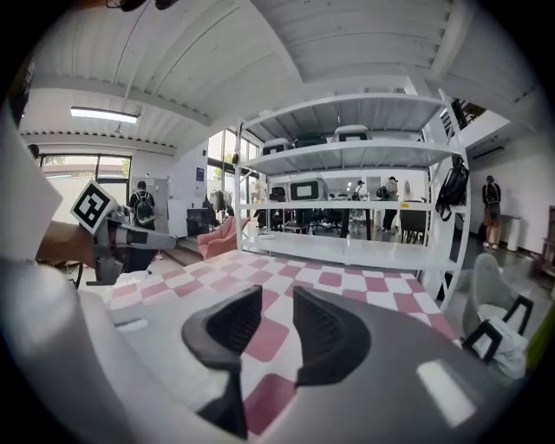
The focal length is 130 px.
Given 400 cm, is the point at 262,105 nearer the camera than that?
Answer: Yes.
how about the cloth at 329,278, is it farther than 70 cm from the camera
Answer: No.
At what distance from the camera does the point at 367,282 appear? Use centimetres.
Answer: The camera is 33.4 cm from the point at 367,282.
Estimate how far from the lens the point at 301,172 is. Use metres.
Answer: Its depth is about 1.567 m.
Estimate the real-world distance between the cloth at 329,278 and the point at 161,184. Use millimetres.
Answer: roughly 4087 mm
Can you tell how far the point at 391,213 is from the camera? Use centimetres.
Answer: Somewhere near 307.4 cm.
